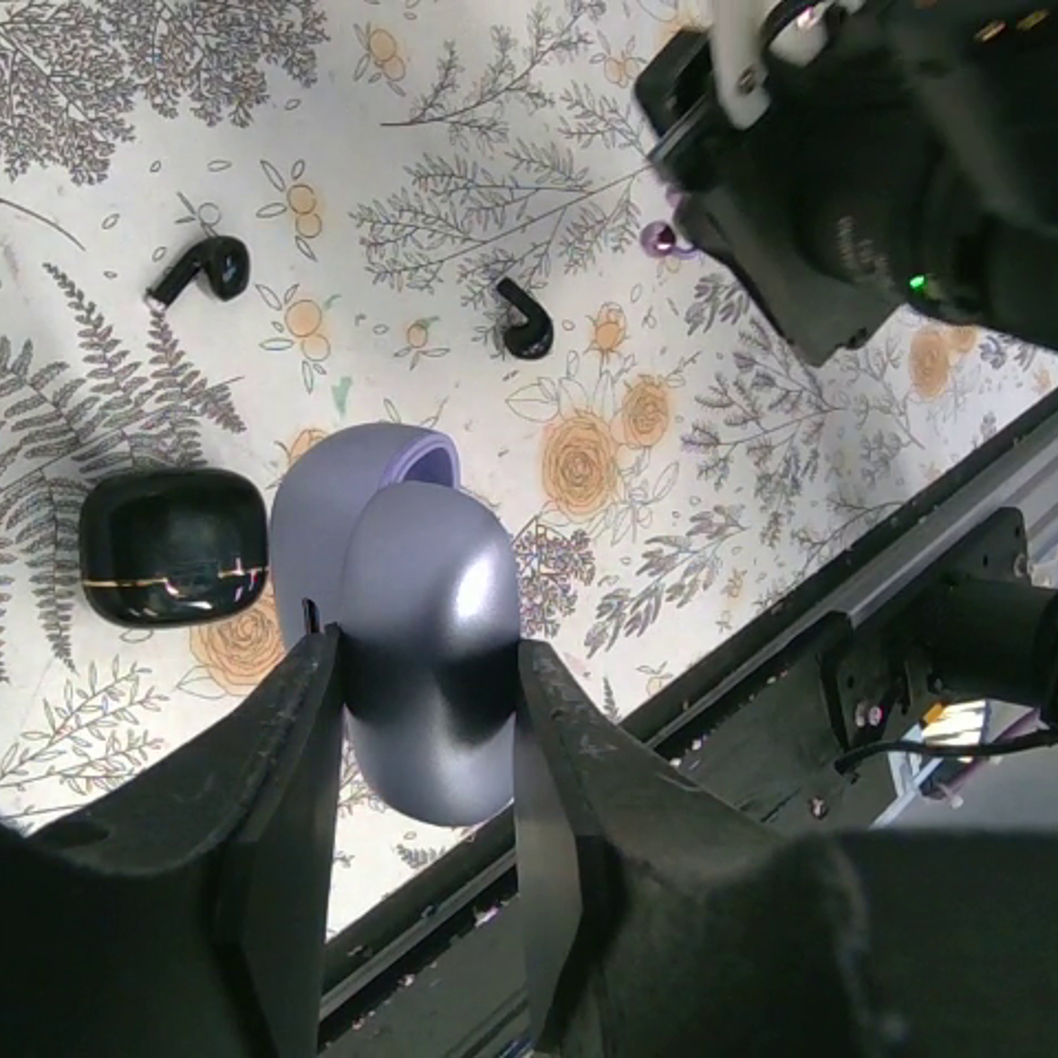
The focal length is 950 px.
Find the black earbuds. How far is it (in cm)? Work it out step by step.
Position in the image: (201, 258)
Opposite edges: (164, 274), (249, 265)
Size in the image = sqrt((249 - 164)^2 + (274 - 265)^2) = 85 px
Physical size: about 2.5 cm
Depth = focal length * physical size / size in the image = 950 * 2.5 / 85 = 27.9 cm
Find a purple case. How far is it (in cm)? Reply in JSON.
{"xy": [426, 616], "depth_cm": 13.5}
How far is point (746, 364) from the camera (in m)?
0.423
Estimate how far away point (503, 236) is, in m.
0.342
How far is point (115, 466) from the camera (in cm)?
27.1
